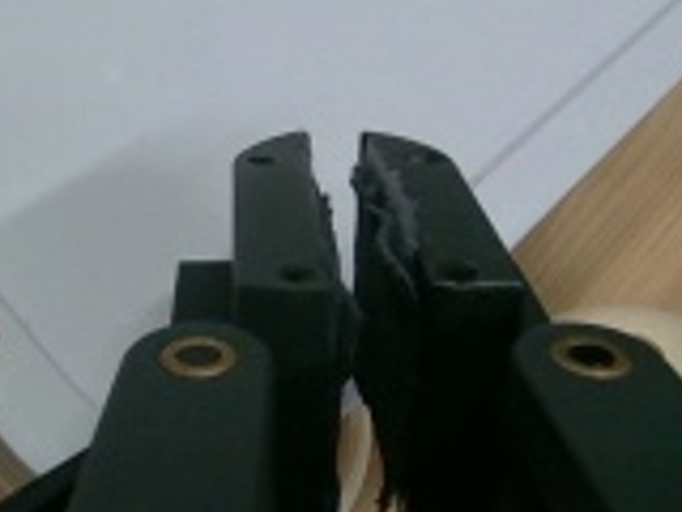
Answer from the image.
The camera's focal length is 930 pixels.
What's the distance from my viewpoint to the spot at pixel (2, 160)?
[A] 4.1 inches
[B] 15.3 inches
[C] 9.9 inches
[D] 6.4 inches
A
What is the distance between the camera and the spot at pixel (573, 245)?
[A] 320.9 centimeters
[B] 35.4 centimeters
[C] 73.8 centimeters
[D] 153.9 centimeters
B
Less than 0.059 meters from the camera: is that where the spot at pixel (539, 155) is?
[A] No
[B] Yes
A
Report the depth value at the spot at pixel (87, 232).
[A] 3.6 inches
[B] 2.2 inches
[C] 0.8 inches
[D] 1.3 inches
A
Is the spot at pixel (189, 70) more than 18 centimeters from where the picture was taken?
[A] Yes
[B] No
B
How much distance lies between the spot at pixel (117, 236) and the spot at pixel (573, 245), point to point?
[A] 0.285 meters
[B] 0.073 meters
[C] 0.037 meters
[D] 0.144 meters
A
